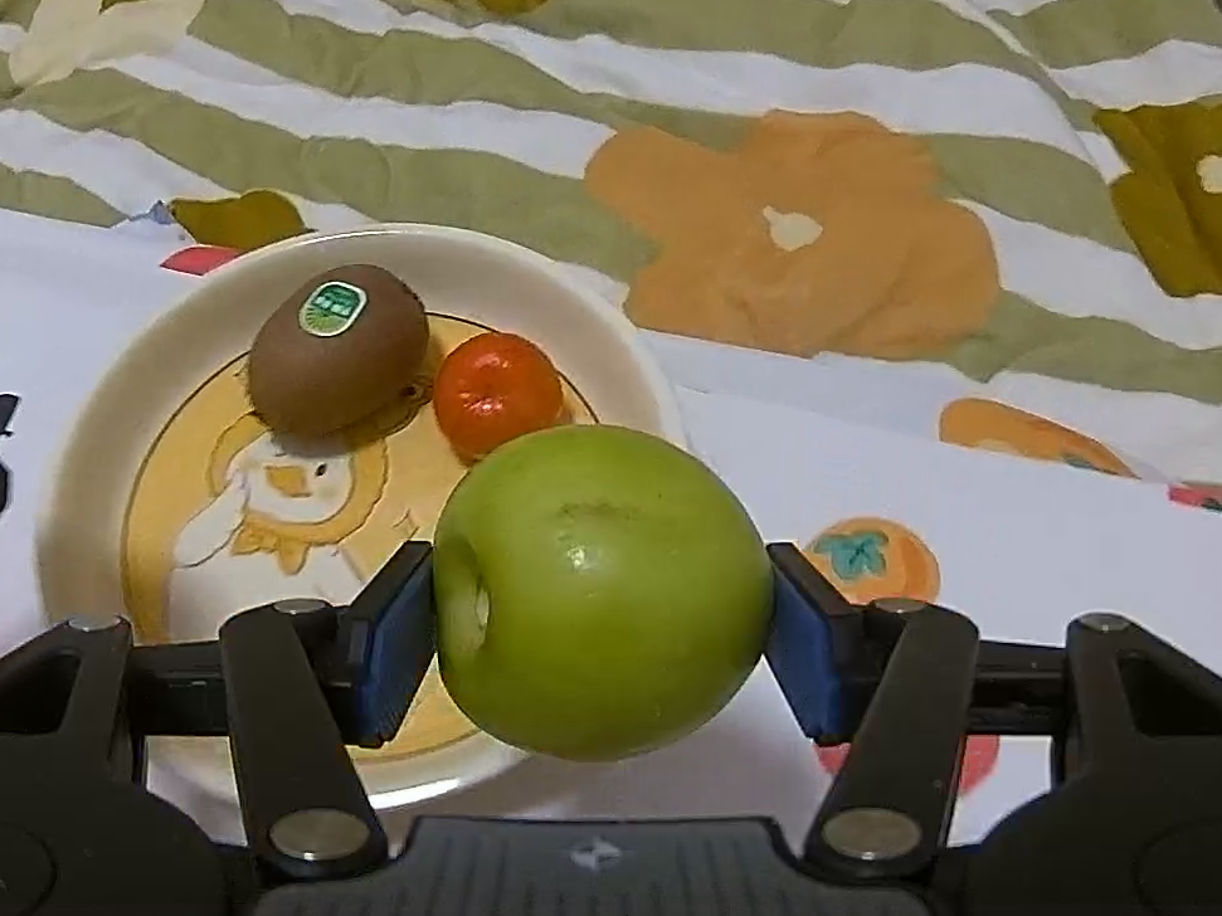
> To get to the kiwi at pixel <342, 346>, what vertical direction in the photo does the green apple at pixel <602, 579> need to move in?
up
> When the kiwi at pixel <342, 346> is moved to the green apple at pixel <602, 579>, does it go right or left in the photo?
right
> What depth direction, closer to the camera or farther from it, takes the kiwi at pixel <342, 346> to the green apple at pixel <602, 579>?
closer
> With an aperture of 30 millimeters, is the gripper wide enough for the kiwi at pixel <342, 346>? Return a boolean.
false
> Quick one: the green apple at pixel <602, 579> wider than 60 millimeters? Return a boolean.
false
